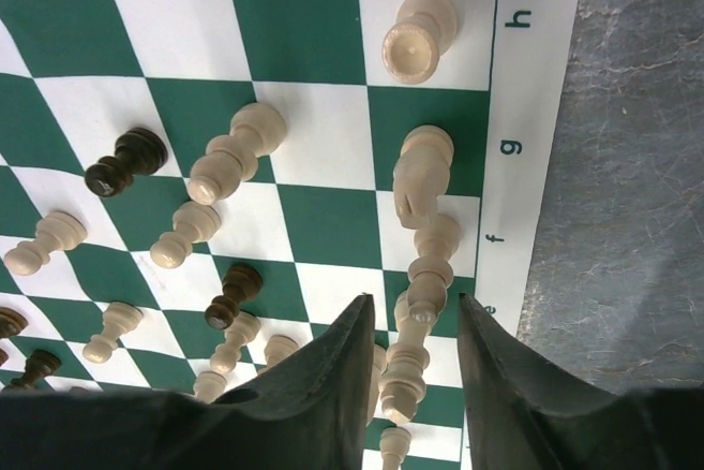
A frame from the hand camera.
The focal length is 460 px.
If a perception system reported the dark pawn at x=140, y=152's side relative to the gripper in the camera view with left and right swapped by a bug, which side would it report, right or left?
right
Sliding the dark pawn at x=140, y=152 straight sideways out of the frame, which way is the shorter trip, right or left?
left
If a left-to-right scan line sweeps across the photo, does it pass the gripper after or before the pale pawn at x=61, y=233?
after
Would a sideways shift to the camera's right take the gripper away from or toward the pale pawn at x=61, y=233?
away from
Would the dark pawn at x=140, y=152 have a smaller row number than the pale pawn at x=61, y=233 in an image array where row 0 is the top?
yes
